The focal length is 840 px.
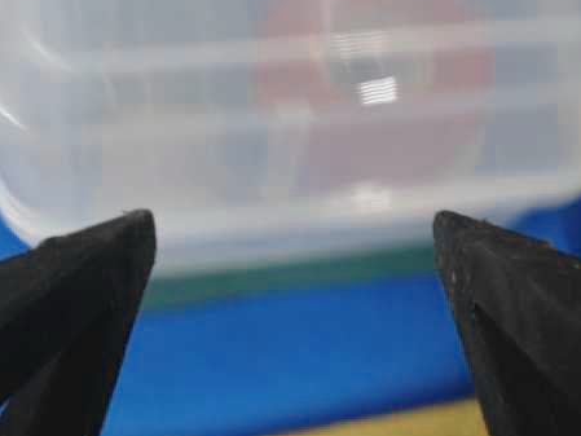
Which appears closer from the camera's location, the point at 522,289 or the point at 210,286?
the point at 522,289

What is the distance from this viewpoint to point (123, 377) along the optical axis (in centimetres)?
28.8

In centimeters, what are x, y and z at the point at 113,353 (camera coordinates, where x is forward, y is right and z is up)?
(13.4, -2.8, -2.2)

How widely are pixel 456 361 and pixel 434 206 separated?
81 mm

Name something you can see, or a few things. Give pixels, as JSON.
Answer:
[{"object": "red ring", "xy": [374, 70]}]

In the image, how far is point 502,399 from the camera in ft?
0.402

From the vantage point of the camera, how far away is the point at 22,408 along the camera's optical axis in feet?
0.404

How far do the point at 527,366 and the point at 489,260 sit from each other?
0.018m

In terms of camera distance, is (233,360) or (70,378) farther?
(233,360)

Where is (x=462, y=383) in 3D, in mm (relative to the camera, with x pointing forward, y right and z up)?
(295, 60, -58)

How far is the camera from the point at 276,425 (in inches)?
11.22

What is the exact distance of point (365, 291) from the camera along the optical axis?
0.306 metres

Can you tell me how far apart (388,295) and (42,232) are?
5.25 inches

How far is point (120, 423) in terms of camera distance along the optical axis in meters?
0.282

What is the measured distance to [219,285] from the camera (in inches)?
11.89

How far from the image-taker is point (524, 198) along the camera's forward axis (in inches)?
9.59

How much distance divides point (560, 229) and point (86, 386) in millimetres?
235

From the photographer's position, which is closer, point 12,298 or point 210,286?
point 12,298
